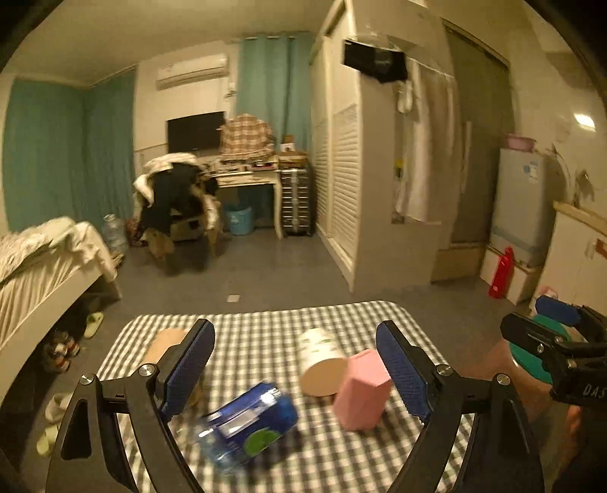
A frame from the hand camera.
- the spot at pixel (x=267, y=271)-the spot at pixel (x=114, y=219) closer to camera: The spot at pixel (x=267, y=271)
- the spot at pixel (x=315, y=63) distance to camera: 6.0 feet
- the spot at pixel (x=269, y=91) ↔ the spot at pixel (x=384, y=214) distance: 6.8 feet
